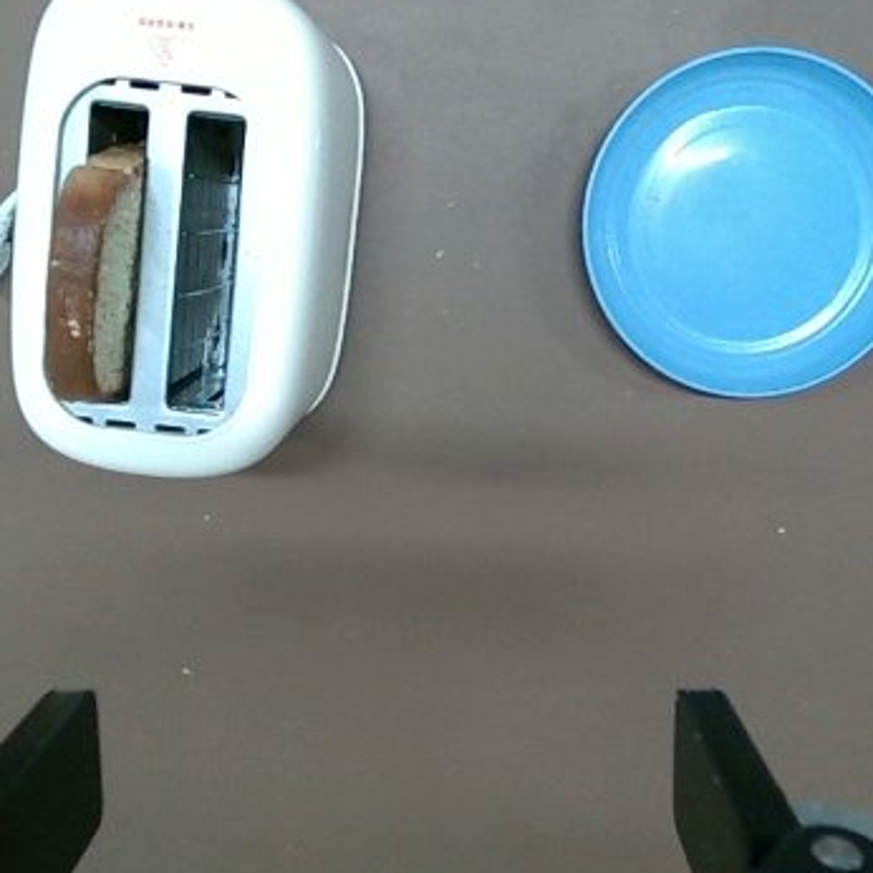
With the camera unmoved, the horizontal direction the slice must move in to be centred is right.
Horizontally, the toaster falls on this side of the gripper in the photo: left
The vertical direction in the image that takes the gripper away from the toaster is down.
